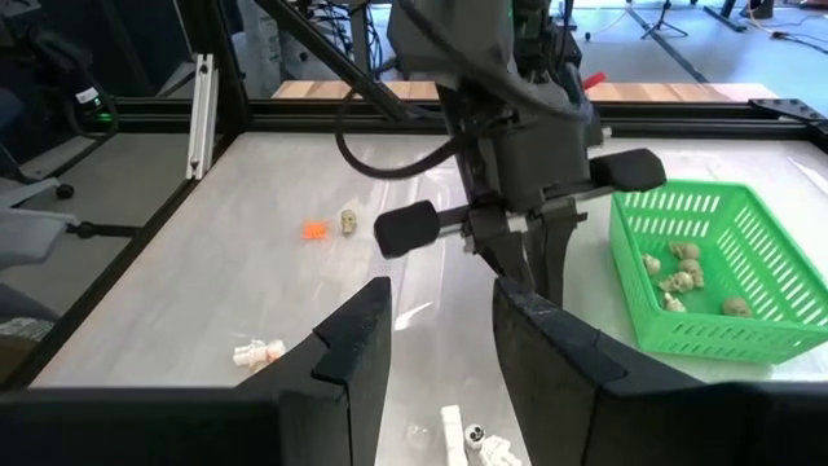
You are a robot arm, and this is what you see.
### Is the green bin at pixel (712, 214) further left than the gripper is? Format: JSON
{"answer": false}

### Lateral offset, tool tip to the tiny tan skull at pixel (349, 218)? (Unit: millimeters) Format: JSON Use signs: + is right.
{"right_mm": -71}

### Align with the little white skeleton at pixel (677, 284): left or right? Format: JSON
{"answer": "right"}

